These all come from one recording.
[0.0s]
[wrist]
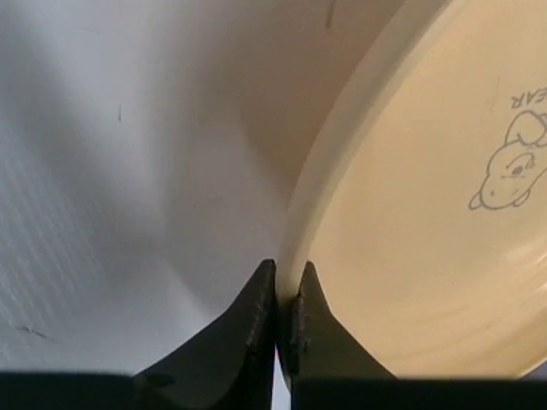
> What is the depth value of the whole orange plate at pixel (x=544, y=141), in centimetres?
17.0
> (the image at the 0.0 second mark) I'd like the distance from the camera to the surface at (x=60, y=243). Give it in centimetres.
15.9
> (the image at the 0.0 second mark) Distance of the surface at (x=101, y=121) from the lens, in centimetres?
14.8
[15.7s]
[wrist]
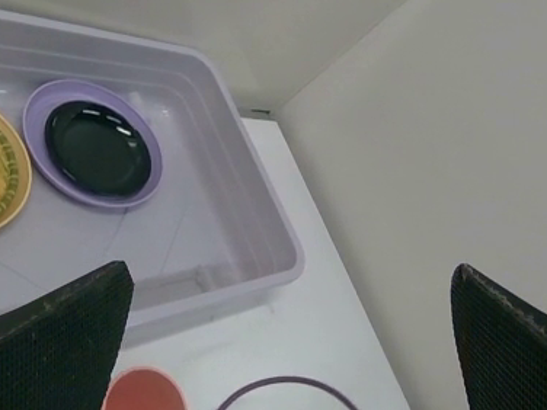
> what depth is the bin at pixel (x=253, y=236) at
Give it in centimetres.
87.6
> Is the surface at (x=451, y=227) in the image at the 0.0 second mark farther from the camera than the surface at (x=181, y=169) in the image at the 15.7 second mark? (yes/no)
No.
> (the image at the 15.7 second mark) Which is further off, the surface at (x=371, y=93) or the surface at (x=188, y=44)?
surface at (x=371, y=93)
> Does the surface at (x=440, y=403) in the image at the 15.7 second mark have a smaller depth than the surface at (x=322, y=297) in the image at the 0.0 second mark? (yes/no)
No.
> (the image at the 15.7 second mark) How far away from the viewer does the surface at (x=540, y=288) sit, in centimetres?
86.4
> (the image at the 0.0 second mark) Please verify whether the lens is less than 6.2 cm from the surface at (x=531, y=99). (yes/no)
No.
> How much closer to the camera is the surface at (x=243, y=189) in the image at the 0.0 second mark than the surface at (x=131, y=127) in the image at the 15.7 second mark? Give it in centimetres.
65.3
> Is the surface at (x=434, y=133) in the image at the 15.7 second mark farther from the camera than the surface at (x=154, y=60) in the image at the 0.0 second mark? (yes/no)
Yes.
